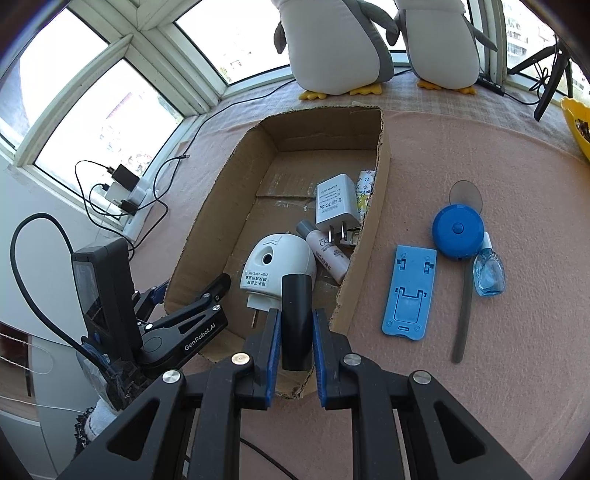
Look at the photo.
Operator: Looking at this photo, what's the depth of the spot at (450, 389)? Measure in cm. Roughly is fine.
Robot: around 13 cm
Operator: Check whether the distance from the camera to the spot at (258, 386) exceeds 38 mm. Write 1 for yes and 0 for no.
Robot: 1
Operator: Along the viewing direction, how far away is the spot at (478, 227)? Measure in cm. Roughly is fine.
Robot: around 14 cm
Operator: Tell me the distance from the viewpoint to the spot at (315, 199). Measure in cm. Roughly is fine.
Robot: around 24 cm
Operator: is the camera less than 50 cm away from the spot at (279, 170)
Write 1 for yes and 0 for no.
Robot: 1
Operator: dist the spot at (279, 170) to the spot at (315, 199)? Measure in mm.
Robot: around 77 mm
